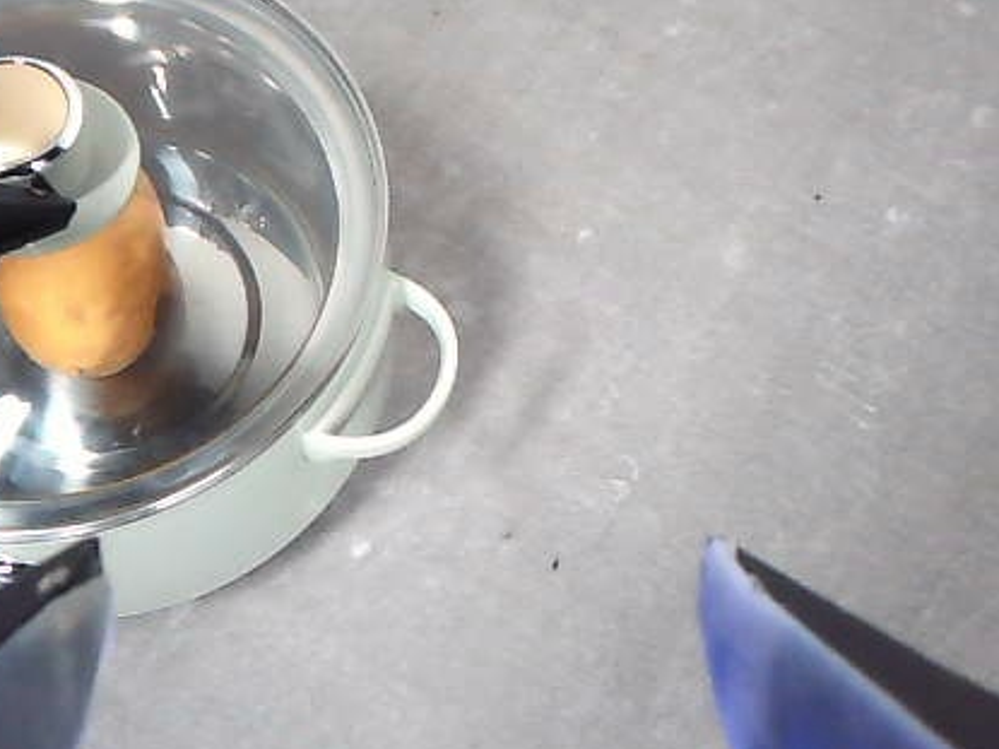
Q: Where along the depth axis is the potato @ <85, 297>, counting from the camera?
A: 16.1 inches
Q: Left or right: which way must the jaws travel to line up with the potato @ <85, 297>?
A: Left
